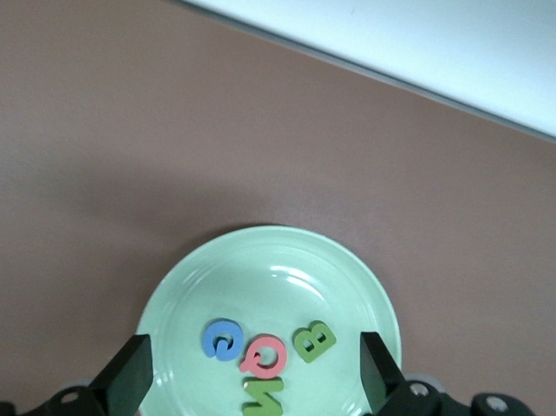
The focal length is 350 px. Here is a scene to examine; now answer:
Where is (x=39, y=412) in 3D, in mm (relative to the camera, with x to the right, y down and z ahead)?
(-70, 60, 102)

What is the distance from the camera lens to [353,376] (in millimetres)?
275

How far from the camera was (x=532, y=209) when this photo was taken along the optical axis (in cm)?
30.5

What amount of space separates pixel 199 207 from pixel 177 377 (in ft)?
0.421

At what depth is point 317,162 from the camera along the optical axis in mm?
284

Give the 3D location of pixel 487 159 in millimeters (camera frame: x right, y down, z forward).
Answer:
(180, -42, 301)

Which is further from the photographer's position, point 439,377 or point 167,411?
point 439,377

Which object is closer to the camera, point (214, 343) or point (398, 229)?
point (214, 343)

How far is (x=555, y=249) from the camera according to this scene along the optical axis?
1.003 feet

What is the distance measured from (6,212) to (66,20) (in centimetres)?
15.0

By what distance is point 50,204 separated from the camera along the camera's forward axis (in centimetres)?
26.0

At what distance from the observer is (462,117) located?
30.0 cm

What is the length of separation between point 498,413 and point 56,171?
292 millimetres

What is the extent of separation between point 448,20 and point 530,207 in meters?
0.176

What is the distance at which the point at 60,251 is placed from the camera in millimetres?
260

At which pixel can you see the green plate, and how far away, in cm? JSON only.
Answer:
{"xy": [268, 264], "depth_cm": 27.1}

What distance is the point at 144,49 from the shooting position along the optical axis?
271 mm
